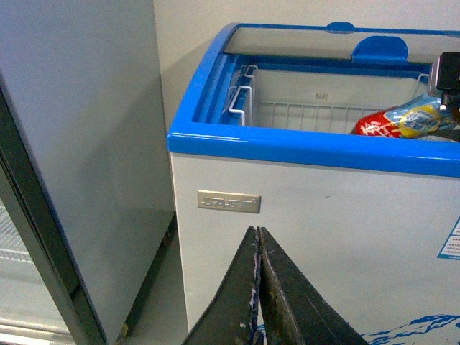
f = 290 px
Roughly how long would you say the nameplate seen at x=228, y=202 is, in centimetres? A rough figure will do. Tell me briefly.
At its longest, the nameplate seen at x=228, y=202 measures roughly 7 centimetres.
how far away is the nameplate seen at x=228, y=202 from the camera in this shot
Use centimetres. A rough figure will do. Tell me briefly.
From the viewpoint of this photo, the nameplate seen at x=228, y=202 is 31 centimetres away.
